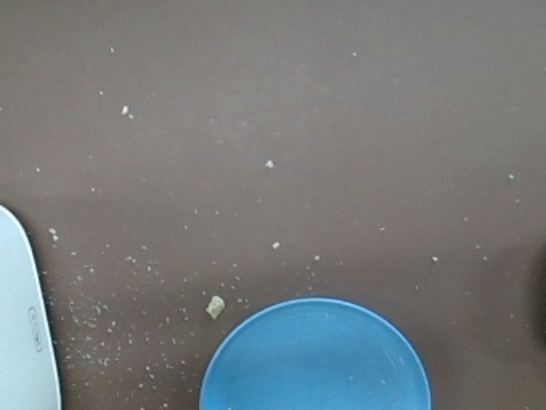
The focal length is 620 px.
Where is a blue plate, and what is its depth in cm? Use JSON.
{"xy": [317, 407], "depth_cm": 55.2}
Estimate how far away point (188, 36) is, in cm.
51.6
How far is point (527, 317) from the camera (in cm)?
53.6
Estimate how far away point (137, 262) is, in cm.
54.7
